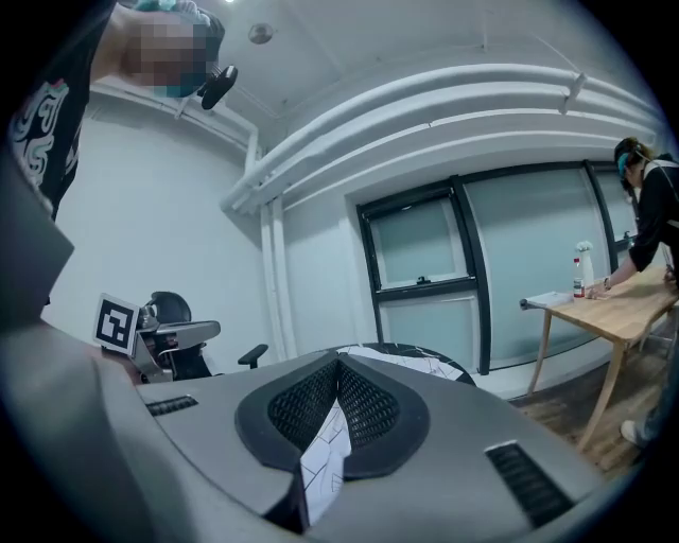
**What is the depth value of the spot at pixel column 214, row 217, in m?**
1.264m

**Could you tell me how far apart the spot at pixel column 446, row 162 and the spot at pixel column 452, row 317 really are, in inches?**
47.3in

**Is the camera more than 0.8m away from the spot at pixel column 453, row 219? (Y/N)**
Y

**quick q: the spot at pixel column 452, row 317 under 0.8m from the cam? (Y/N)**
N

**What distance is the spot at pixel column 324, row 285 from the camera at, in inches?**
53.3in

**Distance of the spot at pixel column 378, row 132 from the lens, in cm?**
81.1cm

